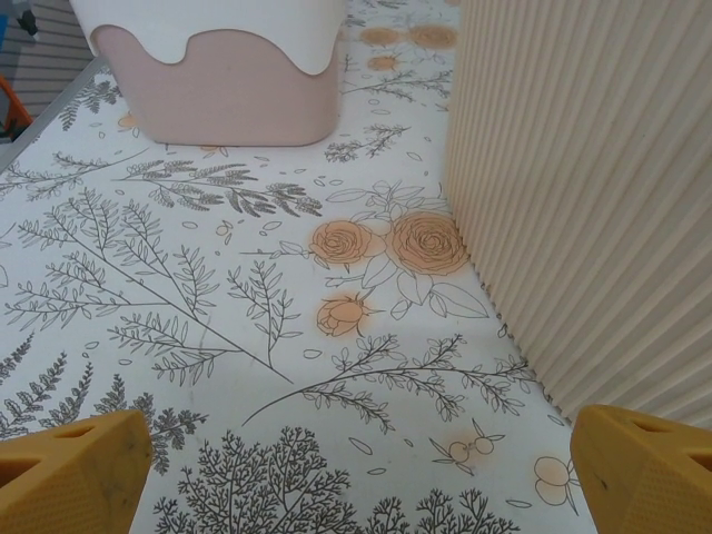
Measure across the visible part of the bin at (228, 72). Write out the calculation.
Physical size ≈ 11.0 cm
Edge pixels: (114, 72), (338, 72)
Size in the image = 338 - 114 = 224 px
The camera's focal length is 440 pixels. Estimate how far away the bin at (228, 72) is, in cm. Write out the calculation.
Depth = focal length × physical size / size in the image = 440 × 11.0 / 224 = 21.6 cm
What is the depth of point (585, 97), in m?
0.103
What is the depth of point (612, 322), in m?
0.112
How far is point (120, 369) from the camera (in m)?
0.166
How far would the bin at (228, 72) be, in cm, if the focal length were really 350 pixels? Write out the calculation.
Depth = focal length × physical size / size in the image = 350 × 11.0 / 224 = 17.2 cm
